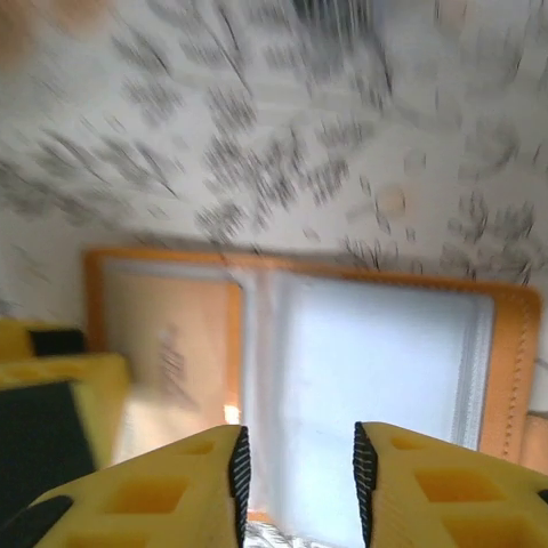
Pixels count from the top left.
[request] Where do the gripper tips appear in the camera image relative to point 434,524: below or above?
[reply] above
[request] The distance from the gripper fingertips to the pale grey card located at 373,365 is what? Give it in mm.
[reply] 63 millimetres
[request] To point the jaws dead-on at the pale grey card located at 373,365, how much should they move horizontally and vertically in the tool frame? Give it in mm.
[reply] right by 25 millimetres and down by 20 millimetres
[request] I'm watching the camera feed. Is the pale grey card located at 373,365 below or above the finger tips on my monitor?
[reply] above
